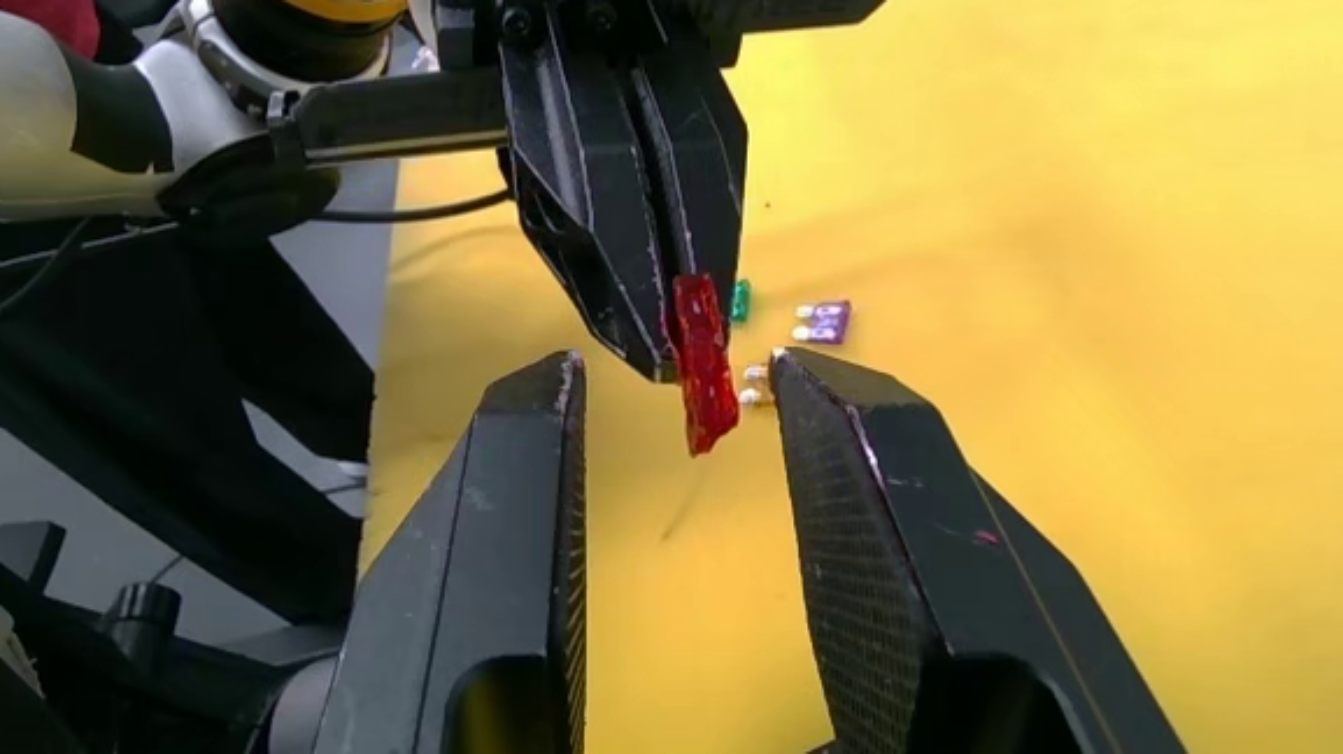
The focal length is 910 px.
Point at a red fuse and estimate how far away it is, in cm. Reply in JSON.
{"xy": [708, 394], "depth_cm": 10.2}
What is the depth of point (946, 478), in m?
0.071
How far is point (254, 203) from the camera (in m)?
0.332
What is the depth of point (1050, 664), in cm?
5.9
